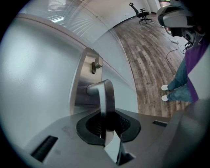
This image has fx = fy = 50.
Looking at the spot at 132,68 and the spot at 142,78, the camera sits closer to the spot at 142,78.
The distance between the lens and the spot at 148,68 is 53.5cm.
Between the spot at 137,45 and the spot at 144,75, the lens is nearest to the spot at 144,75.
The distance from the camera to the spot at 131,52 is 85.0cm.
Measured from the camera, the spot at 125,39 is 124.4cm away.
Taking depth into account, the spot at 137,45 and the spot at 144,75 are 81.9cm apart.
